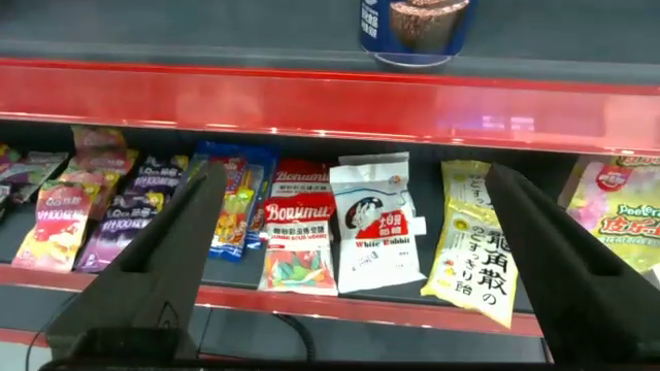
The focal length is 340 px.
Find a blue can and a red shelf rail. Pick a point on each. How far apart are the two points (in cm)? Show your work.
Blue can: pixel (414, 30), depth ≈ 18.3 cm
Red shelf rail: pixel (485, 112), depth ≈ 20.2 cm
Gap in the image plane ≈ 6.2 cm
Depth gap = 20.2 − 18.3 = 1.9 cm
Total distance = √(gap in the image plane² + depth gap²) = √(6.2² + 1.9²) = 6.5 cm
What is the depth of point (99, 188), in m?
0.64
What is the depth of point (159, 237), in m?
0.09
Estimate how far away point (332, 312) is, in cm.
54.8
